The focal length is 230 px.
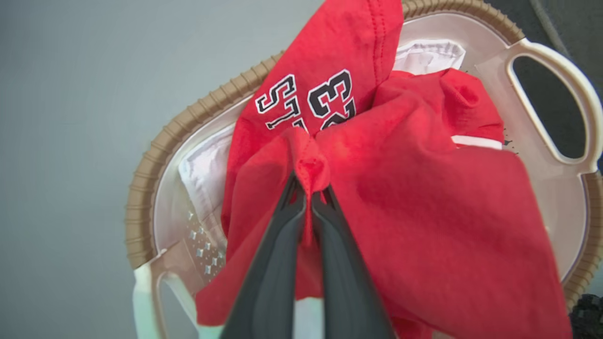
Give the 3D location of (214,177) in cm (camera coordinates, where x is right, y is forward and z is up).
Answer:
(-5.4, 14.1, -1.0)

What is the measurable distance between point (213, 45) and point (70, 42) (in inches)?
6.26

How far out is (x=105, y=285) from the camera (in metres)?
0.225

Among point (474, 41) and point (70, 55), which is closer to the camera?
point (474, 41)

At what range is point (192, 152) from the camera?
0.411 ft

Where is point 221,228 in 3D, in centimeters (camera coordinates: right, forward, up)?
(-5.7, 16.0, -4.7)

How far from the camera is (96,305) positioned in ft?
0.728

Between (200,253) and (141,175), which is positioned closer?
(141,175)

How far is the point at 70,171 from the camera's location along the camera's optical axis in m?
0.231

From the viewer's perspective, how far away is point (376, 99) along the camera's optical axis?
13.8 centimetres

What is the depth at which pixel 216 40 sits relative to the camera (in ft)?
0.890

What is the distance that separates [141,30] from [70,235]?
0.238m

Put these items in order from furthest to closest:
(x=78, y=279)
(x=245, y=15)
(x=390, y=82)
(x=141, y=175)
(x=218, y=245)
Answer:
(x=245, y=15), (x=78, y=279), (x=218, y=245), (x=390, y=82), (x=141, y=175)

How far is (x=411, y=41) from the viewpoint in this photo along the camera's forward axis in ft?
0.597

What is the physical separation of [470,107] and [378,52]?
0.292ft

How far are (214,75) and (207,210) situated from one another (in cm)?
18.3

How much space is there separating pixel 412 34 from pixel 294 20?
0.172m

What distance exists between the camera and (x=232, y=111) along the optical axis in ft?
0.425

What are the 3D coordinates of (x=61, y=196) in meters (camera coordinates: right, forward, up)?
(-0.252, 0.227, -0.037)

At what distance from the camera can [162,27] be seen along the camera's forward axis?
0.262m

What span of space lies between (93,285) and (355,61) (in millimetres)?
322

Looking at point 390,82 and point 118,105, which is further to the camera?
point 118,105

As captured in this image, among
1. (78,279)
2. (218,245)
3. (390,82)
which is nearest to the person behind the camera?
(390,82)
